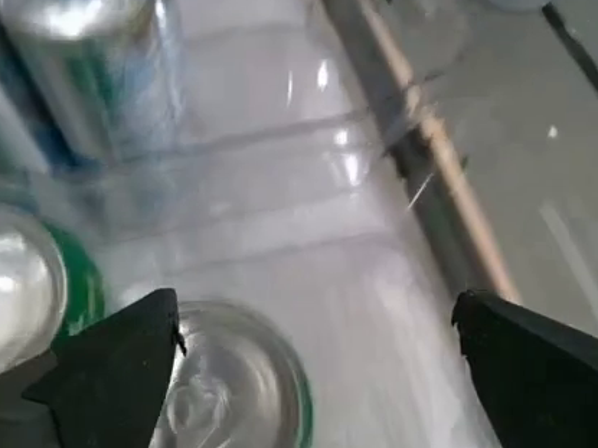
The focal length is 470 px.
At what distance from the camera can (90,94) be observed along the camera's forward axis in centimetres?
17.9

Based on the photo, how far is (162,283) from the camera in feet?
0.85

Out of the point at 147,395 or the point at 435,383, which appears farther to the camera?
the point at 435,383

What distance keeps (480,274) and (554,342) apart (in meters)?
0.21

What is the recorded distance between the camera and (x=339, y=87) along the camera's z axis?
34.3 cm

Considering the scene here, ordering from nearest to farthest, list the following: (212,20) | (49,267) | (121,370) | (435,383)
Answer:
(121,370) → (49,267) → (435,383) → (212,20)

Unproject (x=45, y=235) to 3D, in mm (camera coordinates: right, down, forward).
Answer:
(-73, 3, 130)

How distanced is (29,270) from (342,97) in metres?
0.26

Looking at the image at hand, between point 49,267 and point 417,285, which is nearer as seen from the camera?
point 49,267

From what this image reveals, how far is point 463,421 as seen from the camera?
0.833ft

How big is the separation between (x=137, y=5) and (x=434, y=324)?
0.22 m

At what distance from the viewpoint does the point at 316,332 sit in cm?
26.1

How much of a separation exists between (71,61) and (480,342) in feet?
0.52

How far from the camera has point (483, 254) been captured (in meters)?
0.28

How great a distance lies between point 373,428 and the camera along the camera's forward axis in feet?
0.80

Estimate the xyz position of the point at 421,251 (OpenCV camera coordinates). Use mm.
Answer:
(75, 17, 293)

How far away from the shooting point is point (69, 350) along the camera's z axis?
0.235 feet

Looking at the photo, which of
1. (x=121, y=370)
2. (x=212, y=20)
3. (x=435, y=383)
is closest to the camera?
(x=121, y=370)

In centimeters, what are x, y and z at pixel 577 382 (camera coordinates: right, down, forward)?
(4.1, 2.4, 7.1)

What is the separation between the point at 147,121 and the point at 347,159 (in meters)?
0.15

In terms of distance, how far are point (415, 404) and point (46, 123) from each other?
229 millimetres

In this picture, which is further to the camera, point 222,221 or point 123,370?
point 222,221

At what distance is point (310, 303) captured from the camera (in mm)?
268
